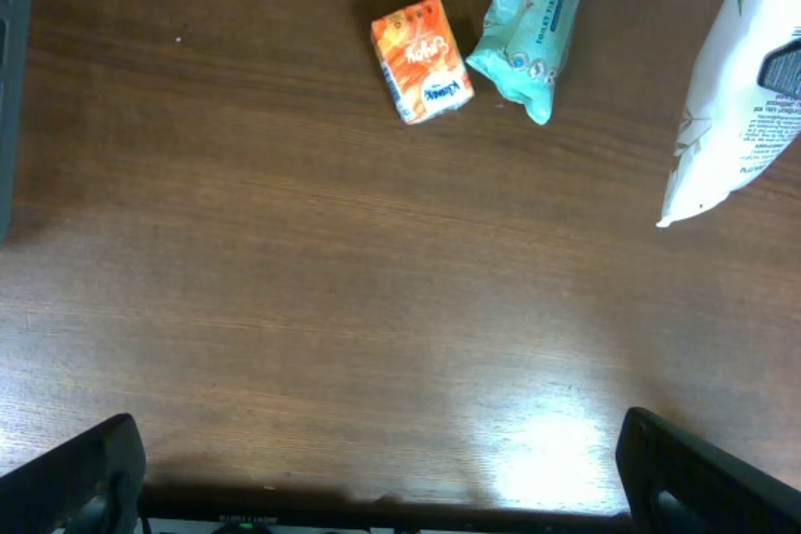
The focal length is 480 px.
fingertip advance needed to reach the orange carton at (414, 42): 30.6 cm.
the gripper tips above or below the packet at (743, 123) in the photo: Below.
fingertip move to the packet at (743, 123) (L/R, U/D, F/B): Right by 19.1 cm, up by 3.0 cm, forward by 19.0 cm.
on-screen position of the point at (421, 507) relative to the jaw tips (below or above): Below.
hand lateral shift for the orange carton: Right by 2.2 cm.
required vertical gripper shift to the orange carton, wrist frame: Up by 6.6 cm.
